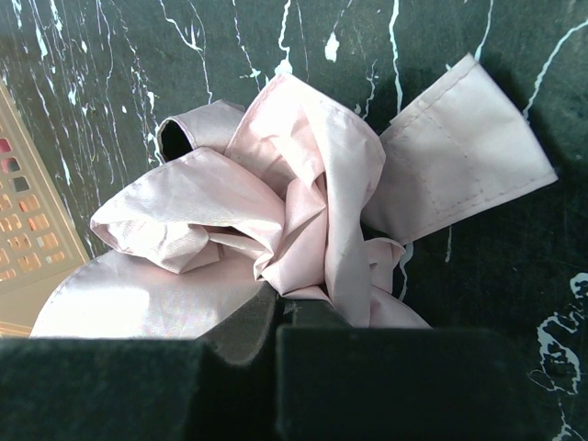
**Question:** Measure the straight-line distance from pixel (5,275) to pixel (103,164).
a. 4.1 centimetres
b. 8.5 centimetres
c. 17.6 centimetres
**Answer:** c. 17.6 centimetres

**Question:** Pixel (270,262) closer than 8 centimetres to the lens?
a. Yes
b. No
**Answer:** b. No

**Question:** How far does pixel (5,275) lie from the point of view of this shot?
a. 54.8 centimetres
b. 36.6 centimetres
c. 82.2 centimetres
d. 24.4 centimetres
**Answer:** b. 36.6 centimetres

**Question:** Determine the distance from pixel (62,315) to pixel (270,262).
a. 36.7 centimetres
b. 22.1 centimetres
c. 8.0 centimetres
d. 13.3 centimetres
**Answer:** c. 8.0 centimetres

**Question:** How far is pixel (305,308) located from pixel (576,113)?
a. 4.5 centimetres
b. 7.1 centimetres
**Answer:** b. 7.1 centimetres

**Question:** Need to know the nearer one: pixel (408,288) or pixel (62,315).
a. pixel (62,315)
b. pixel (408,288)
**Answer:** b. pixel (408,288)

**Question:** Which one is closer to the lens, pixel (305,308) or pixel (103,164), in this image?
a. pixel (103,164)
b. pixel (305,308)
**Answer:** b. pixel (305,308)

